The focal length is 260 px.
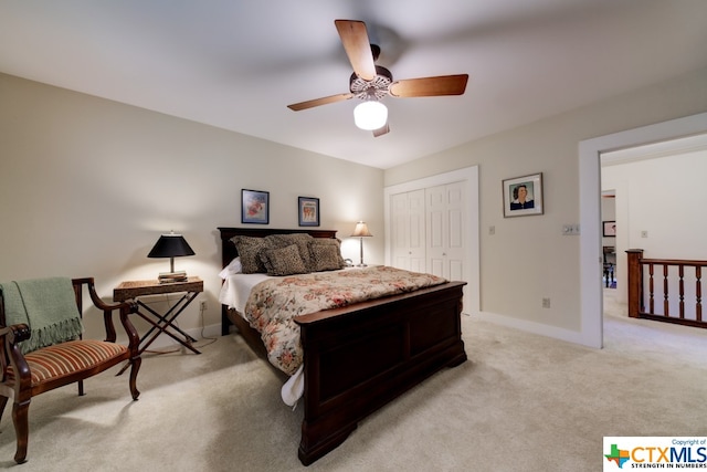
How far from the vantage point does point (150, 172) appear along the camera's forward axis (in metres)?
2.79

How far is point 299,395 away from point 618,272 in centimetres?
552

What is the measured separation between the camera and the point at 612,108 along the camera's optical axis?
2580 mm

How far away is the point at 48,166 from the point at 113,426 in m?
2.28

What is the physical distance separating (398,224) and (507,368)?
293cm

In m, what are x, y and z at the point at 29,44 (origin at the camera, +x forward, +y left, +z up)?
(1.85, 2.26, 1.33)

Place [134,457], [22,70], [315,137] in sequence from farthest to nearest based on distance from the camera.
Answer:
[315,137], [22,70], [134,457]

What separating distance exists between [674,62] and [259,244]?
13.2 ft

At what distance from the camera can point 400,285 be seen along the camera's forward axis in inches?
79.6

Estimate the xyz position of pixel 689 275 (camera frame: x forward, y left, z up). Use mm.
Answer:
(3697, -4694, -555)

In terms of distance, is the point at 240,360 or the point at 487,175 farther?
the point at 487,175

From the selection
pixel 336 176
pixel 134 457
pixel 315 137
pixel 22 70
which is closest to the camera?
pixel 134 457

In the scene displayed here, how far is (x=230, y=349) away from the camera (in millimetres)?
2719

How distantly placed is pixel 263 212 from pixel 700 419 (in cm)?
406

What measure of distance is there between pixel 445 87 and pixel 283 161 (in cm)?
251

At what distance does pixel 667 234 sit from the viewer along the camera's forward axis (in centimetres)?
396

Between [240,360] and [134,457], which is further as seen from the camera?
[240,360]

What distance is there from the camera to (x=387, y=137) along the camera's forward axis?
11.5 feet

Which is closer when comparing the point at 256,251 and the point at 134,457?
the point at 134,457

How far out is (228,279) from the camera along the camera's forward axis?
9.66 feet

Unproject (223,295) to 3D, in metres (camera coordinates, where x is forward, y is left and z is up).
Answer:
(2.97, 1.45, -0.67)

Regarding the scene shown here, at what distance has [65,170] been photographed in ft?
7.88

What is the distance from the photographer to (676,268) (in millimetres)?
3779
